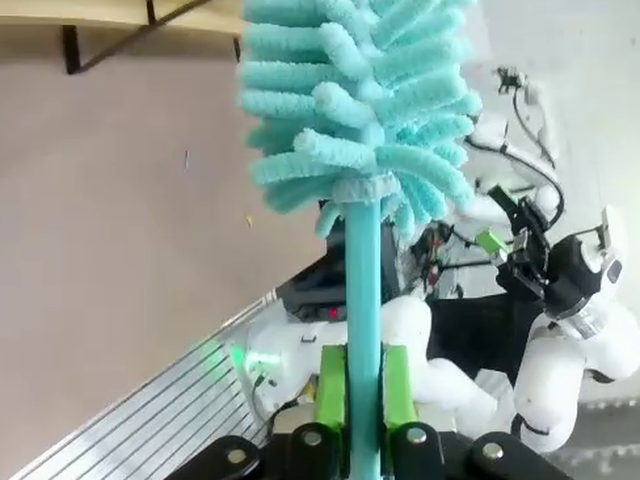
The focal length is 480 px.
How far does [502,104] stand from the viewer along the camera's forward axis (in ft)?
8.04

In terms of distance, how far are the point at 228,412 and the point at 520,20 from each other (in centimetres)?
320.7

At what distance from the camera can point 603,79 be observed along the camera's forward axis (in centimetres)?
278.3

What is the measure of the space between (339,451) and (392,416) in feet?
0.06

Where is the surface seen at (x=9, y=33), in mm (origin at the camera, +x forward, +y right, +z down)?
(458, -383, -251)

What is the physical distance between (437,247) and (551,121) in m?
0.96

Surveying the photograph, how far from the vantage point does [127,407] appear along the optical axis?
2.416ft

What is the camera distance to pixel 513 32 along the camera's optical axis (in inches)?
118.09

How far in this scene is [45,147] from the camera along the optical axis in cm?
51.1

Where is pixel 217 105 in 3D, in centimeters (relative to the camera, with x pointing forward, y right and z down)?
(82.4, -18.7, -24.1)

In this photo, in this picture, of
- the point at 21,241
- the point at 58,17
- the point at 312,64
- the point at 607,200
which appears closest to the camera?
the point at 312,64

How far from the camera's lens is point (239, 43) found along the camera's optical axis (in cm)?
89.0

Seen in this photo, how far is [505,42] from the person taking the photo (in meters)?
3.05

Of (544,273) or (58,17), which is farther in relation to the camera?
(544,273)

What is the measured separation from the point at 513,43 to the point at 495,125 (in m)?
1.62

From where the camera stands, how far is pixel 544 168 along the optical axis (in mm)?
1786

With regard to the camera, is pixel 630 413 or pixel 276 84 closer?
pixel 276 84

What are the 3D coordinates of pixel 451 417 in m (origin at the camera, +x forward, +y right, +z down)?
(0.926, 0.273, 0.374)

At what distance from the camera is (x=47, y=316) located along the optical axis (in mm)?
497

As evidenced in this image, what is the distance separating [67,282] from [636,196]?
3505 mm

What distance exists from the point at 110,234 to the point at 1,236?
0.541 feet

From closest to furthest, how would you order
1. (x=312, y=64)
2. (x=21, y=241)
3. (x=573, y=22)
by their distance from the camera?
(x=312, y=64)
(x=21, y=241)
(x=573, y=22)

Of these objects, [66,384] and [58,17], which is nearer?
[58,17]
